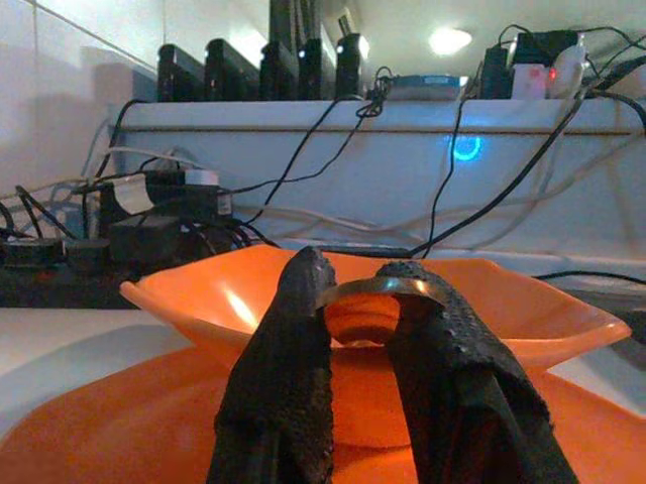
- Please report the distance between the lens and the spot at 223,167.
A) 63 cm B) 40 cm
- A)
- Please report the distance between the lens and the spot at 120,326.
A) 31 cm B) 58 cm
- A)
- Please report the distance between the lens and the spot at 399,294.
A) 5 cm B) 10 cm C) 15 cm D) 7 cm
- D)
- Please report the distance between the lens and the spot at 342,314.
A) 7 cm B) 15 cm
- A)
